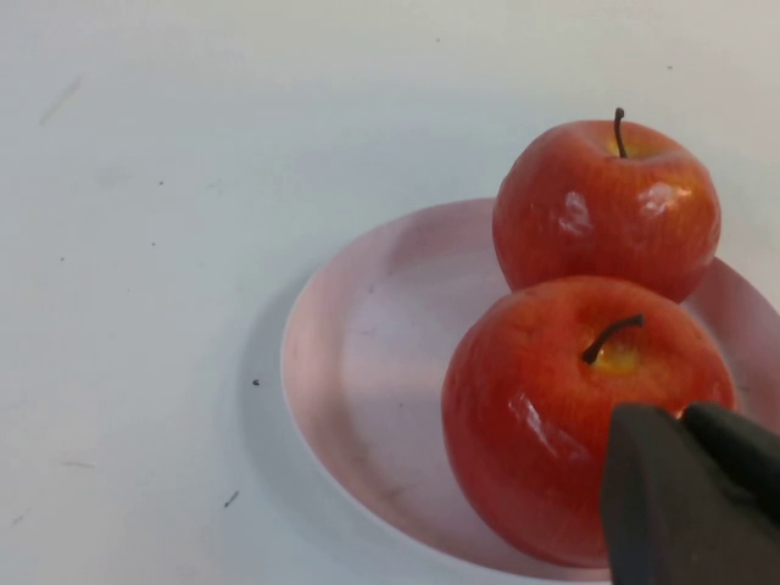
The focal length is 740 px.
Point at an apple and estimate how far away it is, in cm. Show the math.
Position in the image: (567, 347)
Endpoints: (480, 516), (662, 296)
Size in pixels = sqrt((662 - 480)^2 + (516 - 296)^2) = 286 px
Real size: about 7.9 cm
Distance = focal length * real size / size in pixels = 740 * 7.9 / 286 = 20.4 cm
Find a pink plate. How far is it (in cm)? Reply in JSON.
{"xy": [378, 322], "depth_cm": 29.7}
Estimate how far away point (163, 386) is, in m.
0.28
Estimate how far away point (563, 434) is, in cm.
17.9
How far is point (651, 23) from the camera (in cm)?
52.7
